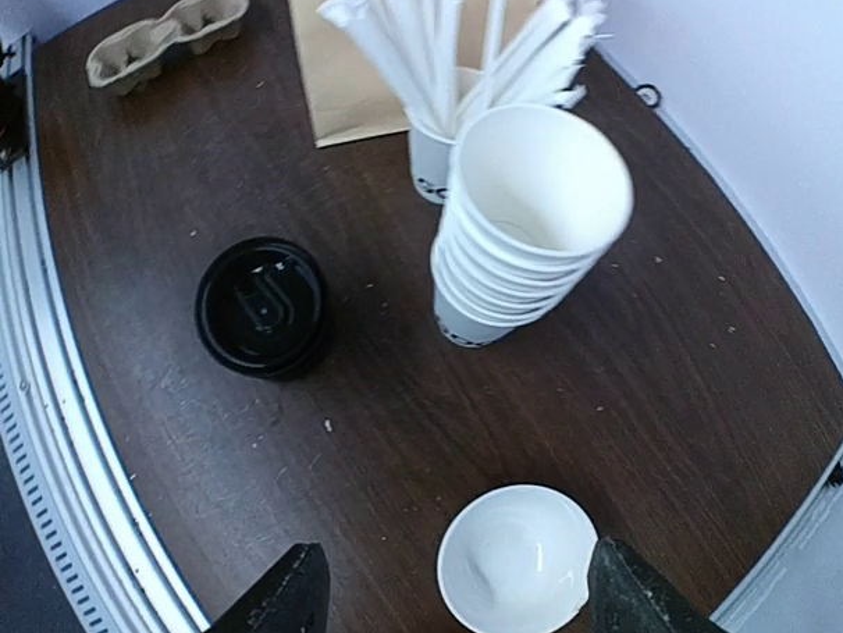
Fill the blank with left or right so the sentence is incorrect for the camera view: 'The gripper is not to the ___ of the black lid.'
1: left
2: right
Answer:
2: right
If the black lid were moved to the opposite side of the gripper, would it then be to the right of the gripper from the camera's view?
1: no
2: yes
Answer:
2: yes
